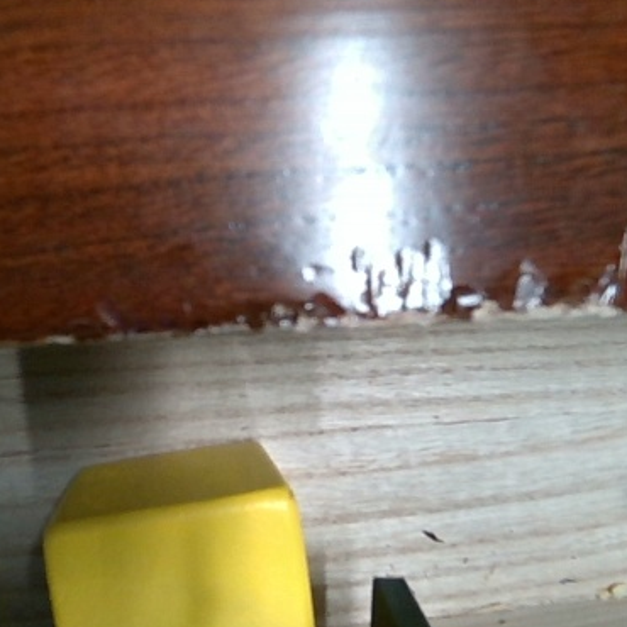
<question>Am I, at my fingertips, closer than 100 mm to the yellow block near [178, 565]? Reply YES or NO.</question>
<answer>YES.</answer>
